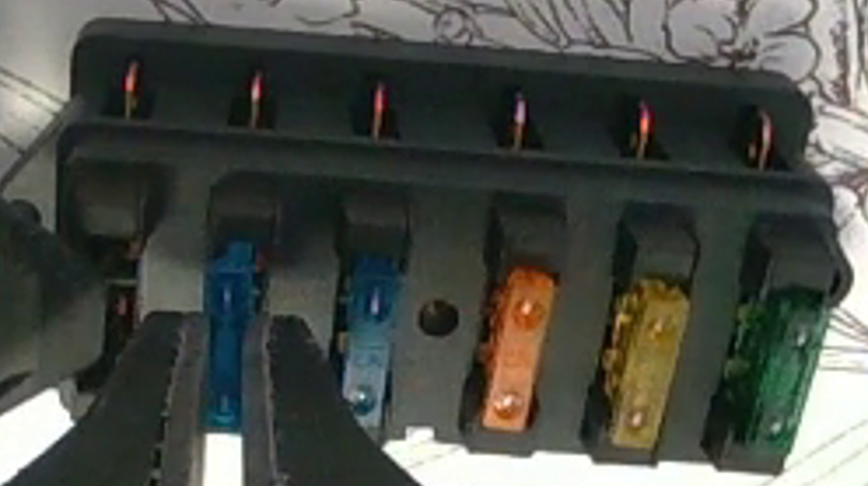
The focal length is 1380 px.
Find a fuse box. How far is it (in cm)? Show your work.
Position in the image: (439, 159)
Edge pixels: (58, 211), (849, 282)
Span in the image = √((849 - 58)² + (282 - 211)²) = 794 px
True span ≈ 9.1 cm
Depth = focal length · true span / span in the image = 1380 · 9.1 / 794 = 15.8 cm
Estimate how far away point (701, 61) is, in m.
0.18
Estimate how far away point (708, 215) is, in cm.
15.8
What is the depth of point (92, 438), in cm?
10.4
